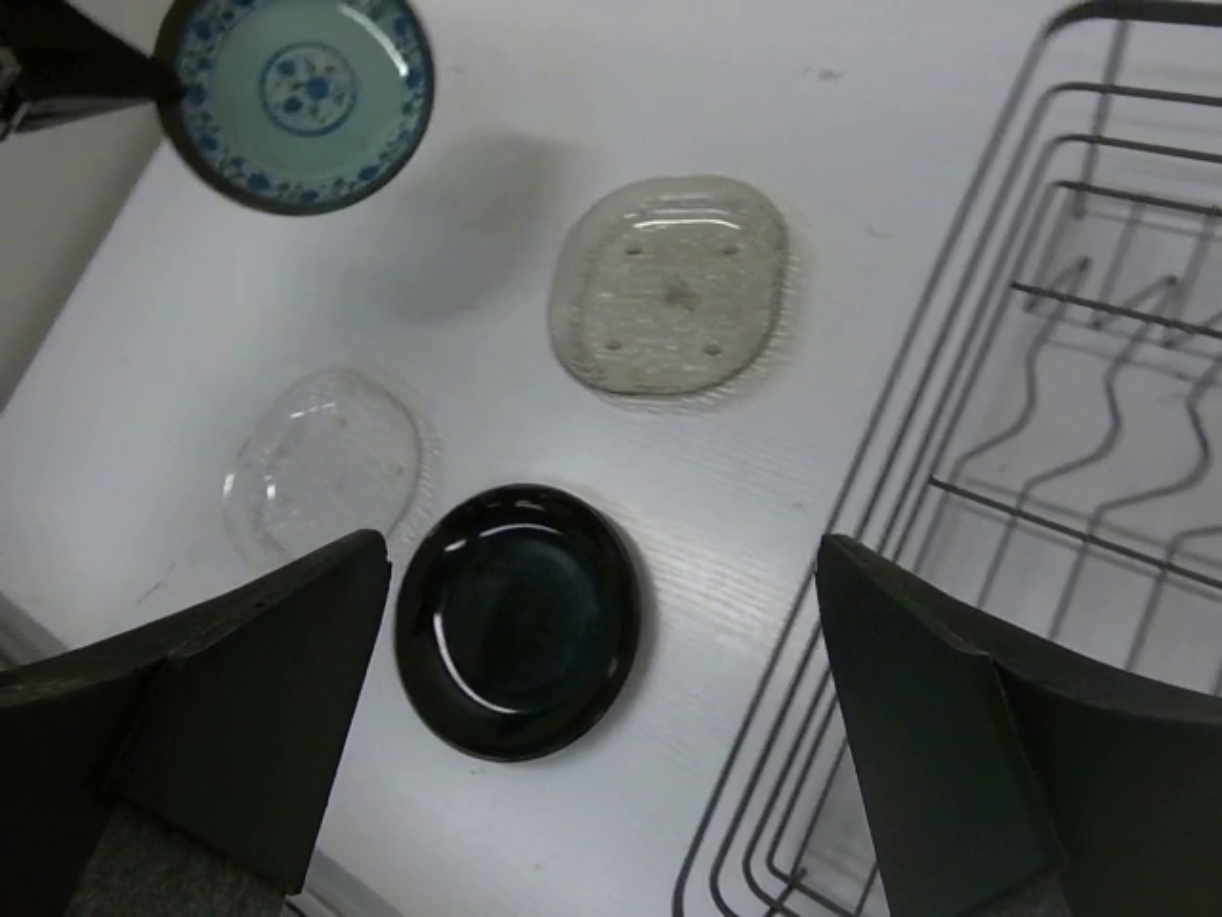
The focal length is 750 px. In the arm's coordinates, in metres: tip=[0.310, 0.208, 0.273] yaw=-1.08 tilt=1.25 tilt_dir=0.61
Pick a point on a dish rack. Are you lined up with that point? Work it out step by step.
Dish rack: pixel (1033, 472)
Spot straight below the gripper: (795, 658)
Offset right in the image ≈ 0.122 m
Offset up in the image ≈ 0.083 m
Image right, in the arm's axes = (cos(yaw), sin(yaw)) = (cos(-1.08), sin(-1.08)) = (0.471, -0.882)
Image up, in the arm's axes = (-sin(yaw), cos(yaw)) = (0.882, 0.471)
Move = offset right × image right + offset up × image up = 0.122 × (0.471, -0.882) + 0.083 × (0.882, 0.471) = (0.131, -0.069) m
Goal = tip + move = (0.310, 0.208) + (0.131, -0.069) = (0.441, 0.139) m
Distance to move = √(0.131² + (-0.069)²) = 0.148 m
Lined up (within 0.02 m)? 0.148 ≥ 0.02, so no
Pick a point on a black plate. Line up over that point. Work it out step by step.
Black plate: pixel (520, 600)
Spot straight below the gripper: (795, 658)
Offset right in the image ≈ -0.150 m
Offset up in the image ≈ 0.036 m
Image right, in the arm's axes = (cos(yaw), sin(yaw)) = (cos(-1.08), sin(-1.08)) = (0.471, -0.882)
Image up, in the arm's axes = (-sin(yaw), cos(yaw)) = (0.882, 0.471)
Move = offset right × image right + offset up × image up = -0.150 × (0.471, -0.882) + 0.036 × (0.882, 0.471) = (-0.039, 0.149) m
Goal = tip + move = (0.310, 0.208) + (-0.039, 0.149) = (0.271, 0.357) m
Distance to move = √((-0.039)² + 0.149²) = 0.154 m
Already lined up (within 0.02 m)? 0.154 ≥ 0.02, so no
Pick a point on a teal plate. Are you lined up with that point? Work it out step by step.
Teal plate: pixel (302, 109)
Spot straight below the gripper: (795, 658)
Offset right in the image ≈ -0.228 m
Offset up in the image ≈ 0.292 m
Image right, in the arm's axes = (cos(yaw), sin(yaw)) = (cos(-1.08), sin(-1.08)) = (0.471, -0.882)
Image up, in the arm's axes = (-sin(yaw), cos(yaw)) = (0.882, 0.471)
Move = offset right × image right + offset up × image up = -0.228 × (0.471, -0.882) + 0.292 × (0.882, 0.471) = (0.150, 0.339) m
Goal = tip + move = (0.310, 0.208) + (0.150, 0.339) = (0.460, 0.547) m
Distance to move = √(0.150² + 0.339²) = 0.371 m
Lined up (within 0.02 m)? 0.371 ≥ 0.02, so no
